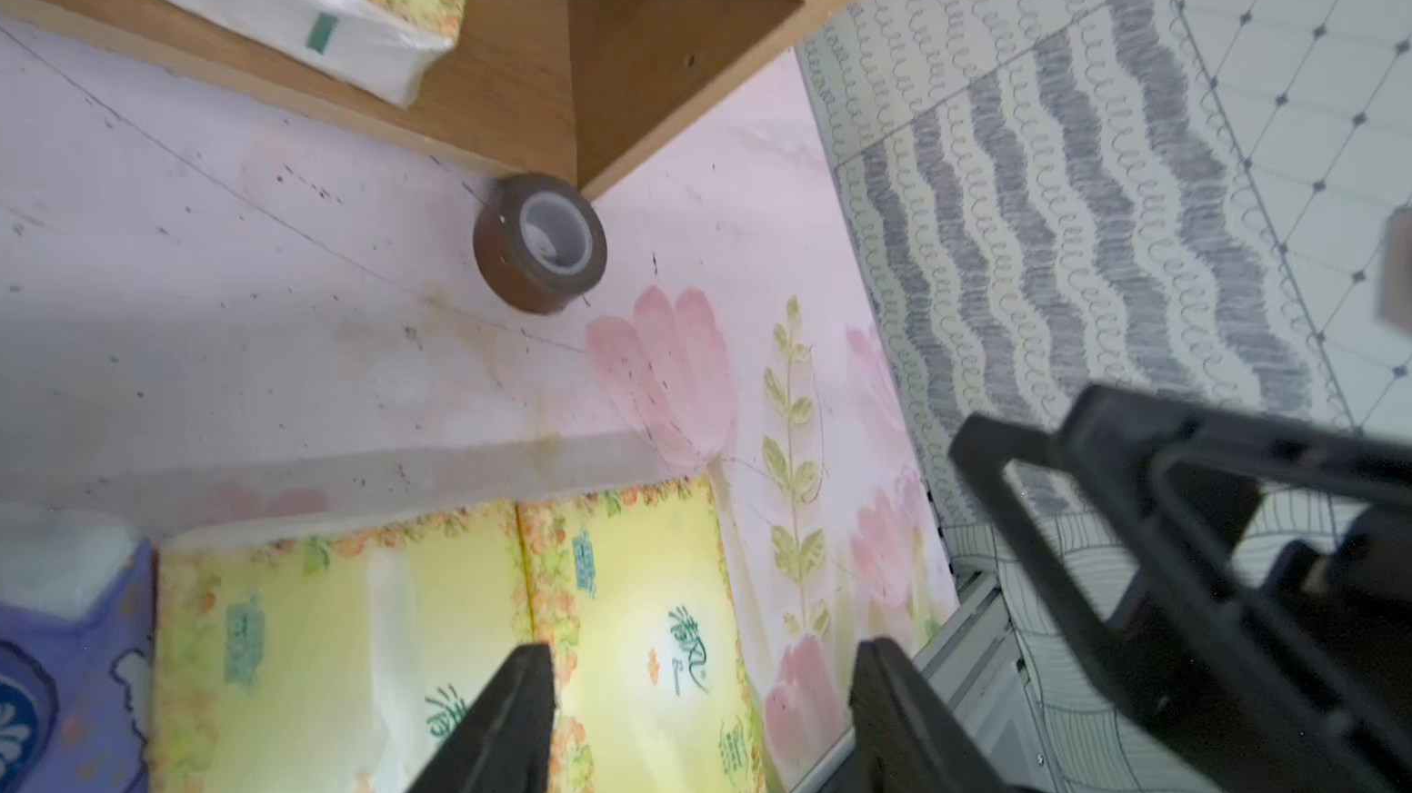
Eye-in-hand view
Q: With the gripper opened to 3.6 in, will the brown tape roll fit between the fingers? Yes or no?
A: Yes.
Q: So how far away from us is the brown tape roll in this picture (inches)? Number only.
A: 10.9
